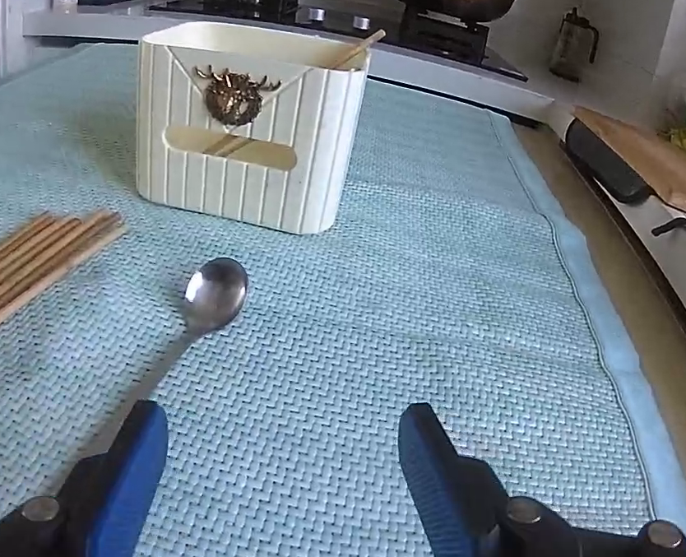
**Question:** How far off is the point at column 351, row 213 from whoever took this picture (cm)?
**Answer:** 41.6

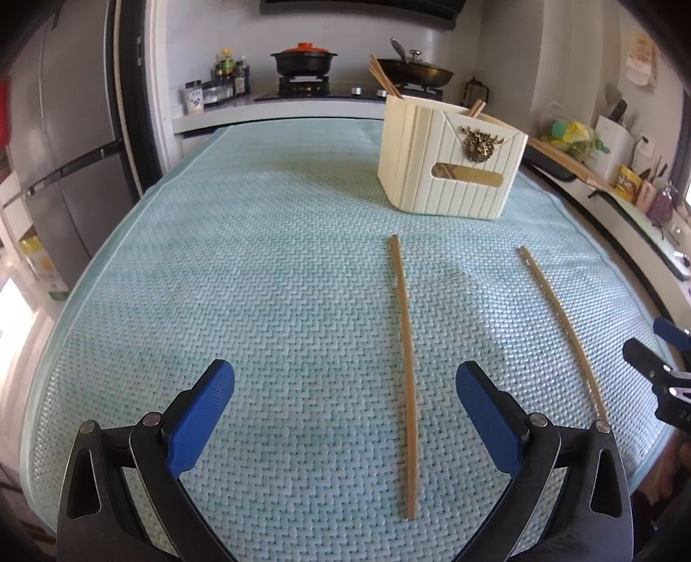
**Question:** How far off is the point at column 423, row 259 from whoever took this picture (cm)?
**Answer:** 23.5

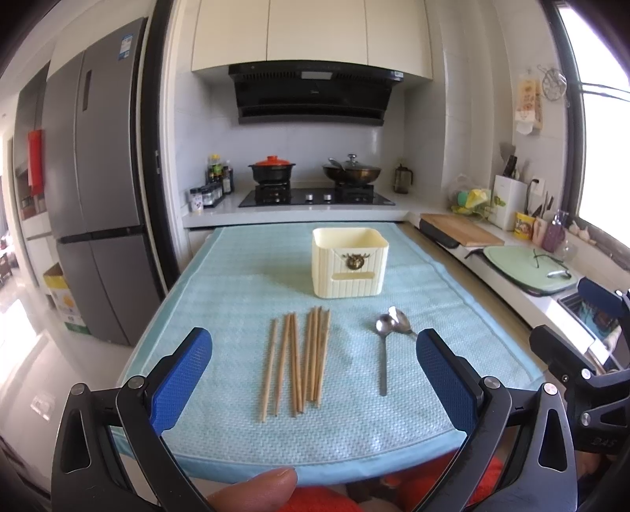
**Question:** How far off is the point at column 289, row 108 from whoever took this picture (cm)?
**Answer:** 119.8

